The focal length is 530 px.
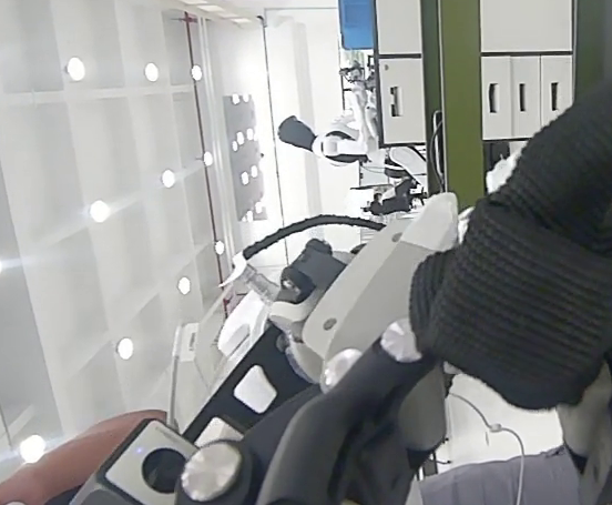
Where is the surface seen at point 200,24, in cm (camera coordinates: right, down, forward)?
(-126.4, -273.4, 670.0)

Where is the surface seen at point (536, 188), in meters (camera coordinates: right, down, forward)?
(0.035, -0.009, 0.076)

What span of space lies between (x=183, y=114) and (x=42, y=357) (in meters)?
3.288

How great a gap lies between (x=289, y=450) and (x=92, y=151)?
5.825 meters

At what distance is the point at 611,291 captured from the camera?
73 millimetres

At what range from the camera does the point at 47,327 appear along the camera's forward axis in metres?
4.930

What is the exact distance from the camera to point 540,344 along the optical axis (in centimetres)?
7.8

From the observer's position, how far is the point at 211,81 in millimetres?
6748

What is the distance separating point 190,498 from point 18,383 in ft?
16.773

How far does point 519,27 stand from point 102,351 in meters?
4.985

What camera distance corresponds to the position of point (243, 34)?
643.6 cm

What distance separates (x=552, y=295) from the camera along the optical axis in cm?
7.5

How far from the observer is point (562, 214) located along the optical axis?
0.074 metres

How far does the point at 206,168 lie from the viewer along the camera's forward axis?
23.758 ft

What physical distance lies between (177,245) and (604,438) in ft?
22.530

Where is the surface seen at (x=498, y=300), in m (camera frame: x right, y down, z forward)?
(0.030, 0.008, 0.079)

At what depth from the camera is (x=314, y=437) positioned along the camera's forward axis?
0.079 meters
